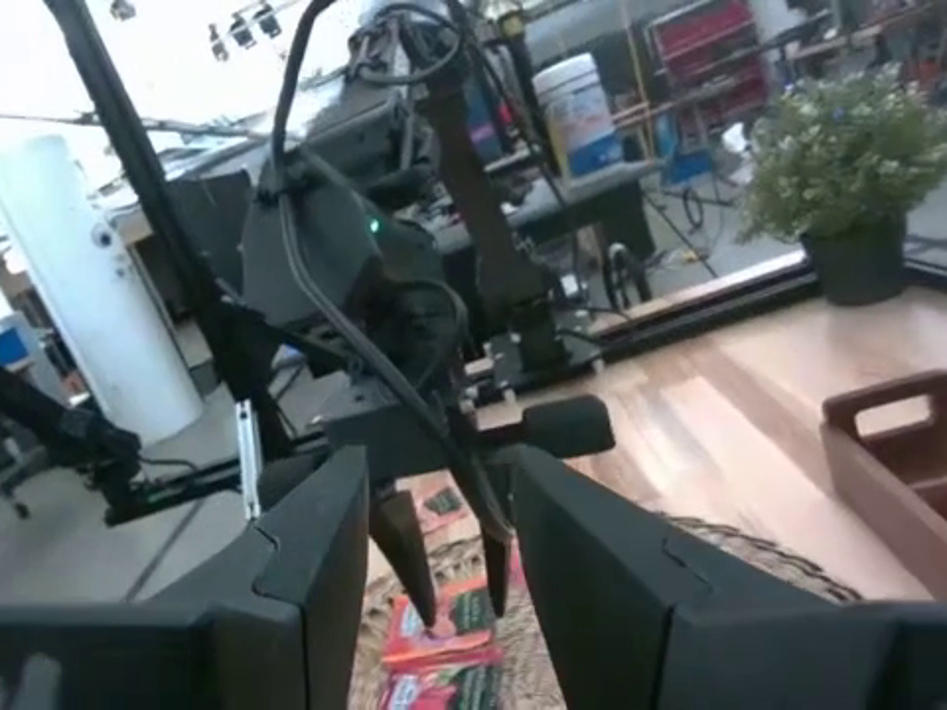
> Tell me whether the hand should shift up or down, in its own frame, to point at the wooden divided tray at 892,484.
In the end effector's frame, pointing straight at the wooden divided tray at 892,484 requires the gripper to move down.
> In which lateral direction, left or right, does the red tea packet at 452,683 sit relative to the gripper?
In the photo, the red tea packet at 452,683 is found to the right of the gripper.
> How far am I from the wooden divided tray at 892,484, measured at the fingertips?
Measured at the fingertips, my distance to the wooden divided tray is 34.3 centimetres.
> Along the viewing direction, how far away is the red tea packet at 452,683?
The red tea packet at 452,683 has a depth from the camera of 37.1 centimetres.
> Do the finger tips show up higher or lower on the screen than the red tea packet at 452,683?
In the picture, the finger tips appear higher than the red tea packet at 452,683.
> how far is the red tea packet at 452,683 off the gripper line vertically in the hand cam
In the tool frame, the up-or-down offset from the tool line to the red tea packet at 452,683 is 25.1 centimetres down.
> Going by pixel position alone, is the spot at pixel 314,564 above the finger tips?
No.
